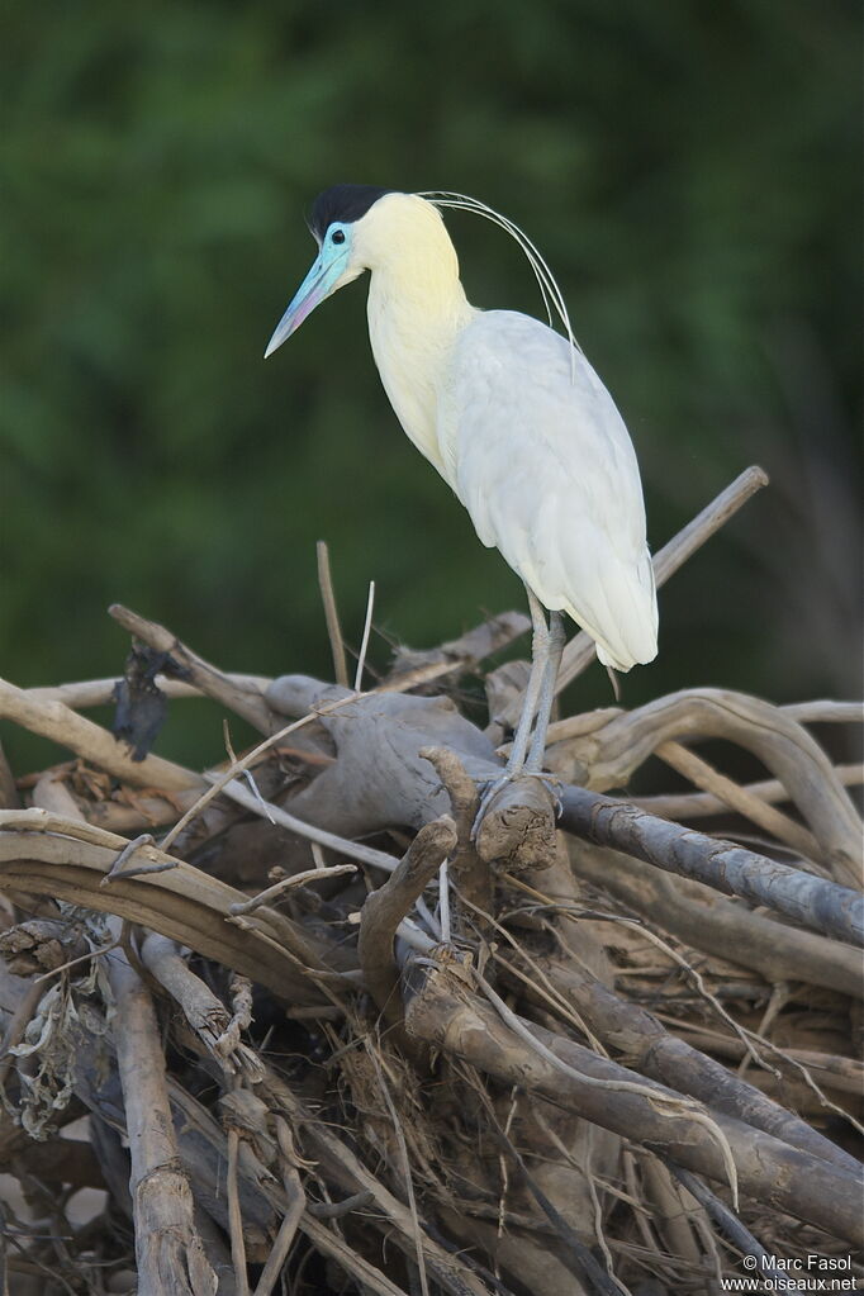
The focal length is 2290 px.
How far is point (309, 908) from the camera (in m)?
1.653
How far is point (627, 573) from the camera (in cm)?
169.6
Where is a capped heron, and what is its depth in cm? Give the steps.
Location: (499, 428)
Opposite edges: (354, 184), (628, 667)
Apparent size = √((628 - 354)² + (667 - 184)²) = 555 px
Actual size ≈ 42.0 cm
Depth = focal length · actual size / apparent size = 2290 · 42.0 / 555 = 173.3 cm
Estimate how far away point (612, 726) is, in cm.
179.4
